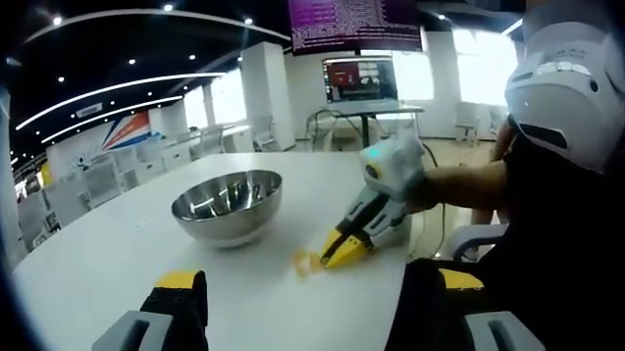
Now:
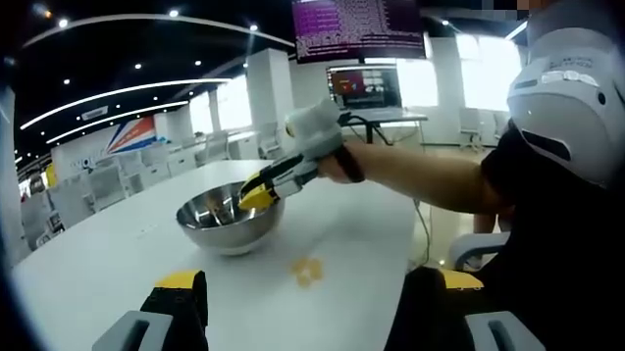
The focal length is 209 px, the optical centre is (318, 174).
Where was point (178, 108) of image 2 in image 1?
[172, 103]
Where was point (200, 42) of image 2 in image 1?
[195, 36]
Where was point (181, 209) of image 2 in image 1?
[176, 201]
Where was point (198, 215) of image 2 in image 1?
[193, 207]
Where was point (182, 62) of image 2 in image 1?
[177, 56]
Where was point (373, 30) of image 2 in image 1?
[369, 22]
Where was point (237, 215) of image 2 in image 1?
[233, 205]
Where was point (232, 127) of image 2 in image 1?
[226, 121]
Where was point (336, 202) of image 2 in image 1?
[333, 193]
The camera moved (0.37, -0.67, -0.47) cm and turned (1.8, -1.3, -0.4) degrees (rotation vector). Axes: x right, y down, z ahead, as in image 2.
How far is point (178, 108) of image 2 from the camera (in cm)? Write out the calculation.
Same point in image 1: (172, 103)
Lens distortion: too large to triangulate
Depth by eye ≈ 501.3 cm
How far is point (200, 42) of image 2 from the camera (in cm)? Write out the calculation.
Same point in image 1: (195, 36)
Lens distortion: too large to triangulate
Depth by eye ≈ 285.8 cm
